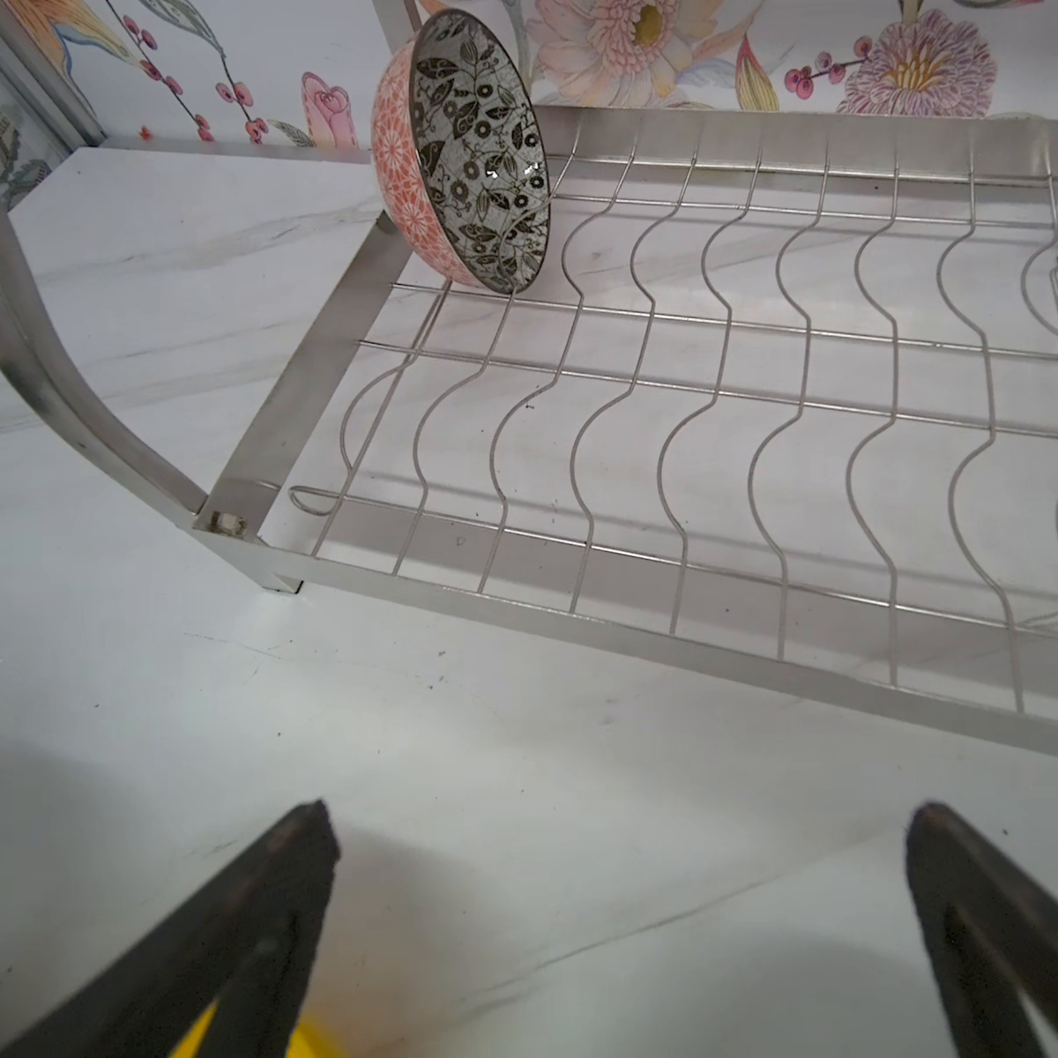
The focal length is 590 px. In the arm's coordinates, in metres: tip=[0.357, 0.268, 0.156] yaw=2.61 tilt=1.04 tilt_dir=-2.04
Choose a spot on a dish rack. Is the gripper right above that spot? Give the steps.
Dish rack: at (824, 450)
Going straight down, the gripper lands at: (659, 888)
Error right in the image ≈ 0.083 m
Error up in the image ≈ 0.163 m
Image right, in the arm's axes = (cos(yaw), sin(yaw)) = (cos(2.61), sin(2.61)) = (-0.862, 0.507)
Image up, in the arm's axes = (-sin(yaw), cos(yaw)) = (-0.507, -0.862)
Move = error right × image right + error up × image up = 0.083 × (-0.862, 0.507) + 0.163 × (-0.507, -0.862) = (-0.154, -0.098) m
Target = tip + move = (0.357, 0.268) + (-0.154, -0.098) = (0.203, 0.170) m
Length of the move = √((-0.154)² + (-0.098)²) = 0.183 m
Lined up (within 0.02 m)? 0.183 ≥ 0.02, so no
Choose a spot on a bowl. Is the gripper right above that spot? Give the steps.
Bowl: at (454, 141)
Going straight down, the gripper lands at: (659, 888)
Error right in the image ≈ -0.097 m
Error up in the image ≈ 0.321 m
Image right, in the arm's axes = (cos(yaw), sin(yaw)) = (cos(2.61), sin(2.61)) = (-0.862, 0.507)
Image up, in the arm's axes = (-sin(yaw), cos(yaw)) = (-0.507, -0.862)
Move = error right × image right + error up × image up = -0.097 × (-0.862, 0.507) + 0.321 × (-0.507, -0.862) = (-0.079, -0.326) m
Target = tip + move = (0.357, 0.268) + (-0.079, -0.326) = (0.278, -0.058) m
Length of the move = √((-0.079)² + (-0.326)²) = 0.335 m
Lined up (within 0.02 m)? 0.335 ≥ 0.02, so no
